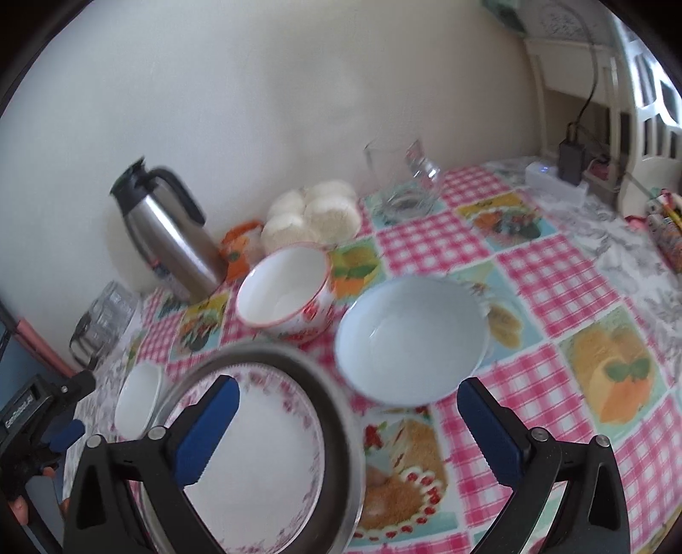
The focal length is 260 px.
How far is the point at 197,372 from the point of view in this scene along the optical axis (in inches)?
9.27

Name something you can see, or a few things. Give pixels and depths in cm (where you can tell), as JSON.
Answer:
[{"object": "red-patterned bowl", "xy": [285, 290], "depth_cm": 31.8}, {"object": "glass pitcher", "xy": [405, 178]}, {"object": "floral plate", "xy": [255, 460], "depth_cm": 19.4}, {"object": "plugged charger", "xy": [570, 157]}, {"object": "pale blue bowl", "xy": [409, 341], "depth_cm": 21.3}]

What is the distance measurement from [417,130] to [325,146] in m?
0.182

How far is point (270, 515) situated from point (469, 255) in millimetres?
333

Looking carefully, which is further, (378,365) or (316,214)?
(316,214)

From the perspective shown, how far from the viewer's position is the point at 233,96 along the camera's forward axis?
1.087 ft

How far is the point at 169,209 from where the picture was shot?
0.340 m

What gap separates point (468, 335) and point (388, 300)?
0.251 feet

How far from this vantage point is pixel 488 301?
238 mm

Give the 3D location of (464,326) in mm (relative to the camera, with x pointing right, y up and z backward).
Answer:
(92, -20, -188)

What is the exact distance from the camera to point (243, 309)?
10.68 inches

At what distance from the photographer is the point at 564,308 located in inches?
7.72

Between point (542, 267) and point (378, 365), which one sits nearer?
point (378, 365)

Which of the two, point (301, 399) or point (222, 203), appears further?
point (222, 203)

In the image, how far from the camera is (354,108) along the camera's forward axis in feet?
1.257

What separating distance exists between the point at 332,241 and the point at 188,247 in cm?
24.6

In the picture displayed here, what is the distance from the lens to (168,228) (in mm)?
343

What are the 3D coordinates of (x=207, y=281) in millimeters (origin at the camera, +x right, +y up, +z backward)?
(-246, 33, -421)
